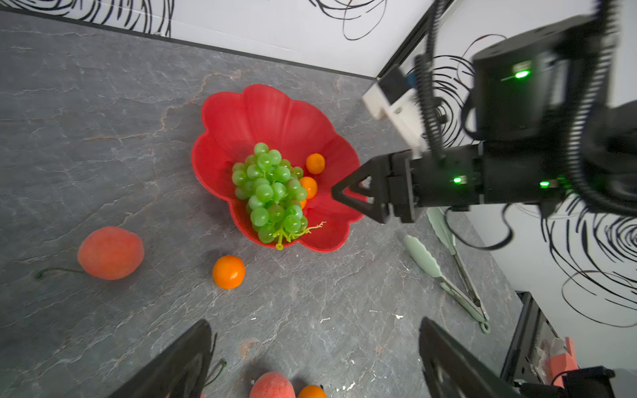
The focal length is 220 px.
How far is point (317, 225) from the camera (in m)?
0.315
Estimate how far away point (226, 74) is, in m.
0.388
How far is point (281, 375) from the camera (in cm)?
21.3
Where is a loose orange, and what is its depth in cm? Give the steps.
Location: (228, 272)
Opposite edges: (212, 272), (245, 272)
Span in the image = 245 − 212 = 33 px
Physical span ≈ 3.2 cm
Distance = focal length × physical span / span in the image = 220 × 3.2 / 33 = 21.3 cm
